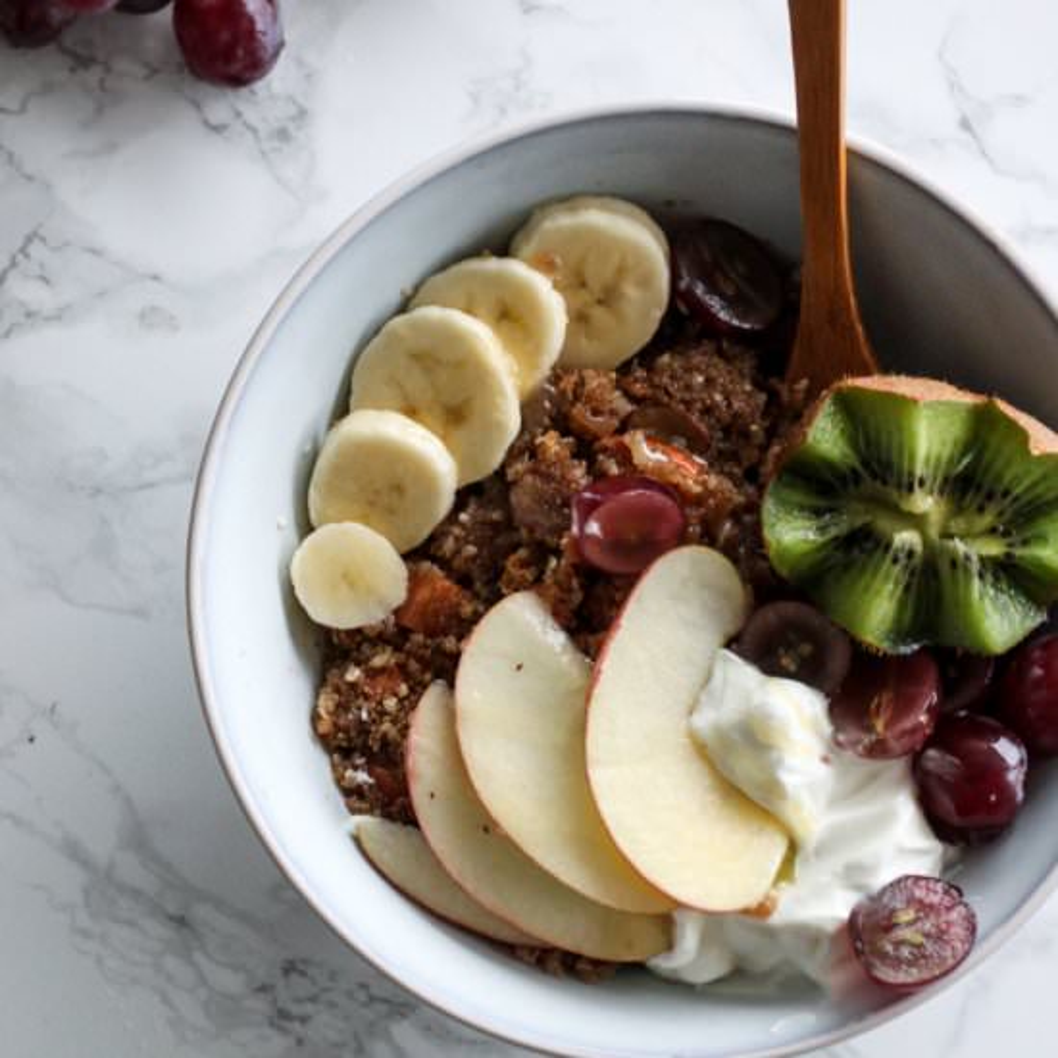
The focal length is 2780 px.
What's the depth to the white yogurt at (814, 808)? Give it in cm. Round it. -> Roughly 50 cm.
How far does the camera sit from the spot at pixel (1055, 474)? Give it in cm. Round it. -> Depth: 49 cm.
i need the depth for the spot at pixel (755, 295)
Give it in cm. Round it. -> About 53 cm from the camera.
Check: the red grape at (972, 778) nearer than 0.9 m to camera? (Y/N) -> Y
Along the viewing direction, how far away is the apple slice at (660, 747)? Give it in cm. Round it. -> Maybe 50 cm.
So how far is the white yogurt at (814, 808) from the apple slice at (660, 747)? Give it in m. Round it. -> Around 0.03 m, point to point.
